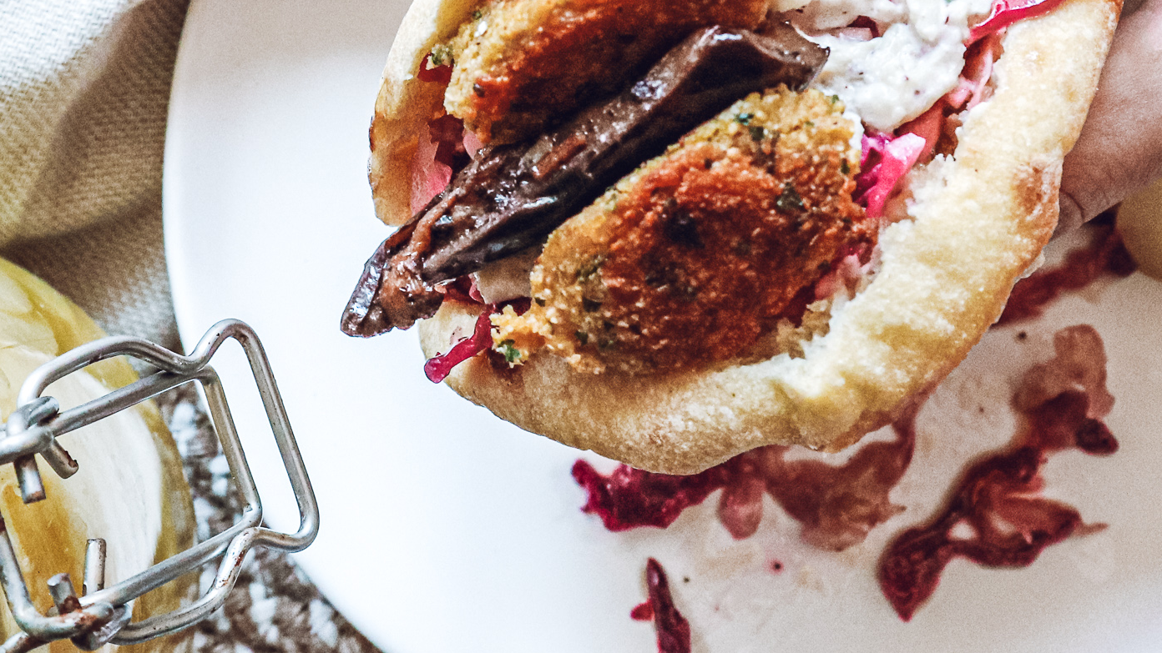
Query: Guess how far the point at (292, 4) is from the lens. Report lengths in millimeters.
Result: 432 mm
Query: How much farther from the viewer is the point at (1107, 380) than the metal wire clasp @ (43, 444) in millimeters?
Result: 103 mm
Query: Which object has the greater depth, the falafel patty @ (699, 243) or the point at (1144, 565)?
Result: the point at (1144, 565)
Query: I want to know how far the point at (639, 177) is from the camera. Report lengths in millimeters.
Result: 321 mm
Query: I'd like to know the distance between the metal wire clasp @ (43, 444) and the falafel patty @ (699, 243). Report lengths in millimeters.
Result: 96 mm
